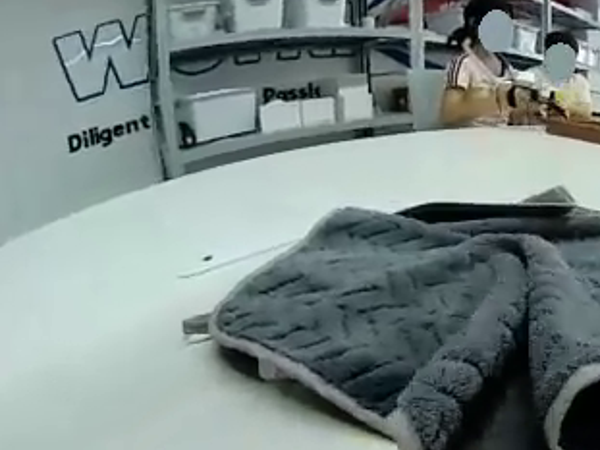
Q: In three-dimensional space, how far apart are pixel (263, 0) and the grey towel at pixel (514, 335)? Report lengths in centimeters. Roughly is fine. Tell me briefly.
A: A string stretched from pixel (263, 0) to the grey towel at pixel (514, 335) would measure 216 cm.
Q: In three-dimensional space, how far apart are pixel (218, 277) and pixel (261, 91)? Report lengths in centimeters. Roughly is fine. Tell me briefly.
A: A string stretched from pixel (218, 277) to pixel (261, 91) would measure 255 cm.
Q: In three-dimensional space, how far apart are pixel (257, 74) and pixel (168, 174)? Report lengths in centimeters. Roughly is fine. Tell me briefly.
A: A string stretched from pixel (257, 74) to pixel (168, 174) would measure 87 cm.
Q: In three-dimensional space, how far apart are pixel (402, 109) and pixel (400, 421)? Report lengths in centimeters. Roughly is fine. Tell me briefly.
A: A string stretched from pixel (402, 109) to pixel (400, 421) would measure 323 cm.
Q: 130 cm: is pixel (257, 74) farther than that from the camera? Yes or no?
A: yes
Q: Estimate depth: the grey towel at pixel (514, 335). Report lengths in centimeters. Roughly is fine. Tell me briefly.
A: Measured from the camera, the grey towel at pixel (514, 335) is 15 cm away.
